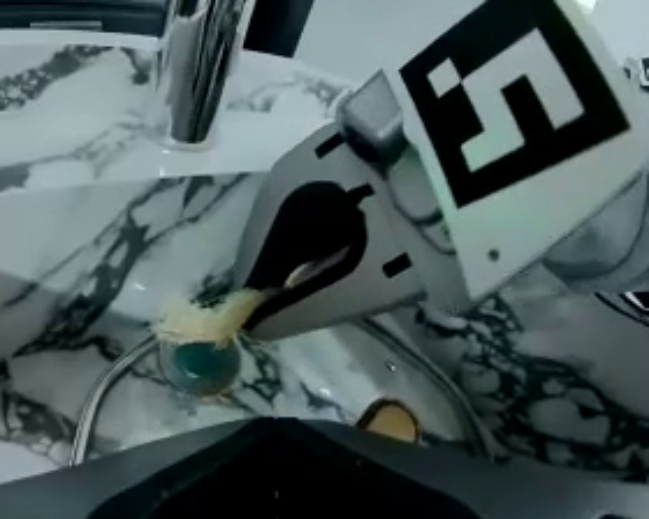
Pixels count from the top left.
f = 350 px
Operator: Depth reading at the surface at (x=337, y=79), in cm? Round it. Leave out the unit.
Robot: 30
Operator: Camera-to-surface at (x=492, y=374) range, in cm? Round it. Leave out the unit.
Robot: 30
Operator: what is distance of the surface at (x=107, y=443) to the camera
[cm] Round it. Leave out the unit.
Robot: 17
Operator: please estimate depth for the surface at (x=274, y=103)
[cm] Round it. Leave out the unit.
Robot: 27
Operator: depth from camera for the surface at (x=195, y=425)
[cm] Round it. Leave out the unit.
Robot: 21
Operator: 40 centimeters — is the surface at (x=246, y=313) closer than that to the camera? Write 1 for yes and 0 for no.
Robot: 1
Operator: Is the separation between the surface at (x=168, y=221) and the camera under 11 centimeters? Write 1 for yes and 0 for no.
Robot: 0
